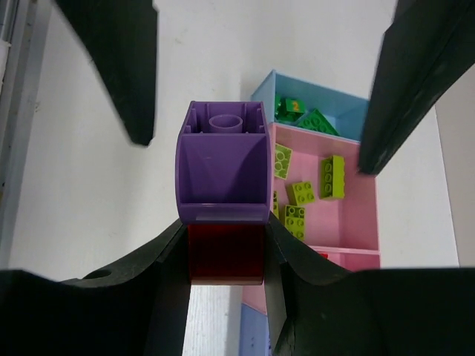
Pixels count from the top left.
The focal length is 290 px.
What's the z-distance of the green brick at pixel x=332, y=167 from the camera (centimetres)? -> 43.9 cm or so.
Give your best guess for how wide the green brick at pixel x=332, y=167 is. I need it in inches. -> 1.4 in wide.
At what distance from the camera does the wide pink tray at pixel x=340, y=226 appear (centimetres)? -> 45.0 cm, roughly.
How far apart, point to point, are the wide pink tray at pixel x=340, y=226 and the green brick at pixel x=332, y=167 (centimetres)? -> That's roughly 9.3 cm.
